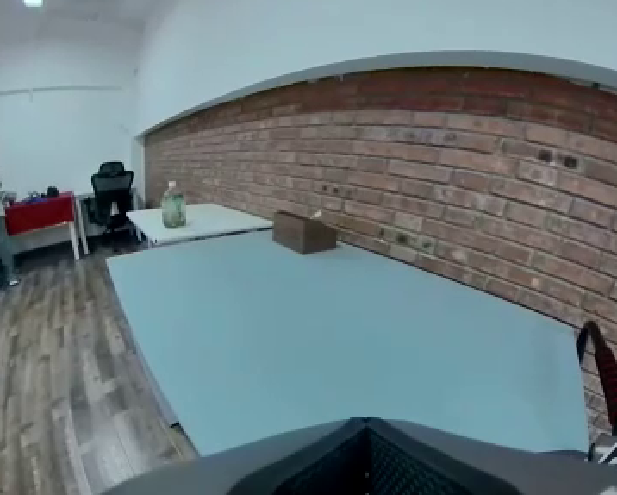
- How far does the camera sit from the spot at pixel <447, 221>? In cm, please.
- 75.6 cm
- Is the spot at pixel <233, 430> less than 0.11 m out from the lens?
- No
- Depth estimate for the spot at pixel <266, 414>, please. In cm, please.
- 29.3 cm
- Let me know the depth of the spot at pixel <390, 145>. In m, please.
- 0.877 m
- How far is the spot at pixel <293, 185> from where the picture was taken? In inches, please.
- 50.3 in
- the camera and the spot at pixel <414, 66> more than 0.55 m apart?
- Yes
